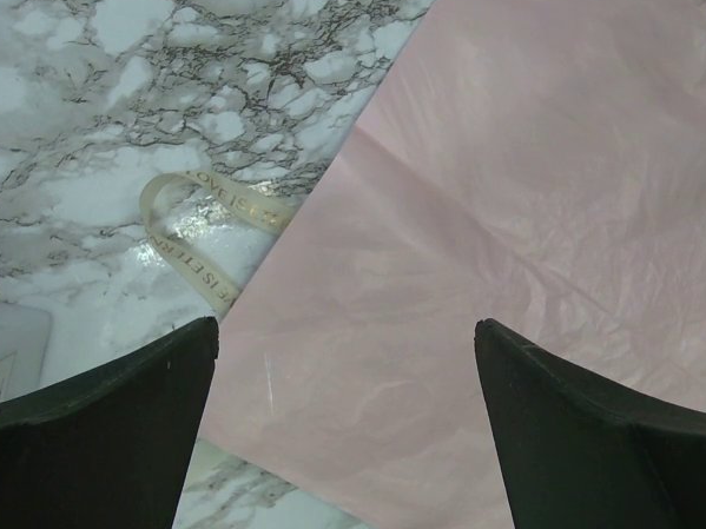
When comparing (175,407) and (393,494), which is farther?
(393,494)

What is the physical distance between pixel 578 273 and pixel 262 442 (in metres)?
0.307

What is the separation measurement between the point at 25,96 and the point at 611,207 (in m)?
0.470

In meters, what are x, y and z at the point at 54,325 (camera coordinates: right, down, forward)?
(-0.218, 0.045, 0.339)

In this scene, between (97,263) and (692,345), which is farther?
(692,345)

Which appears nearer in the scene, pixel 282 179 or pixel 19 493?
pixel 19 493

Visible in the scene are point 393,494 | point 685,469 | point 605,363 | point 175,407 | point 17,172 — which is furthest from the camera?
point 605,363

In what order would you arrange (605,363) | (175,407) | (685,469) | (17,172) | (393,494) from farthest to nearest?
(605,363)
(393,494)
(17,172)
(175,407)
(685,469)

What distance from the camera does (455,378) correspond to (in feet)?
1.292

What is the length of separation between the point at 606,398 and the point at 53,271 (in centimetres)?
36.6

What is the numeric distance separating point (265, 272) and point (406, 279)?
11.2cm

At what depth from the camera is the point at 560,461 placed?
0.085 metres

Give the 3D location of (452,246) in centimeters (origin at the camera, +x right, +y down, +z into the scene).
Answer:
(8.2, -1.5, 38.1)

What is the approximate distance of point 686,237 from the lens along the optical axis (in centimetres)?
42.4

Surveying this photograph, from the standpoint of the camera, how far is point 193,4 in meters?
0.334

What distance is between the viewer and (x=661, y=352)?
43.3 cm

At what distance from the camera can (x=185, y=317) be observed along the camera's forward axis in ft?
1.162

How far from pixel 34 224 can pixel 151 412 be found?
295 mm

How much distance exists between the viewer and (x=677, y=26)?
40.0 centimetres

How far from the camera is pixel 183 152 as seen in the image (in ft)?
1.123

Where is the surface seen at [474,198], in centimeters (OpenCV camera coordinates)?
(10.1, -5.5, 38.2)

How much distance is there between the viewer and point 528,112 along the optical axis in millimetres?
384

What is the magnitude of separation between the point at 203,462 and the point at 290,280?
0.538 ft
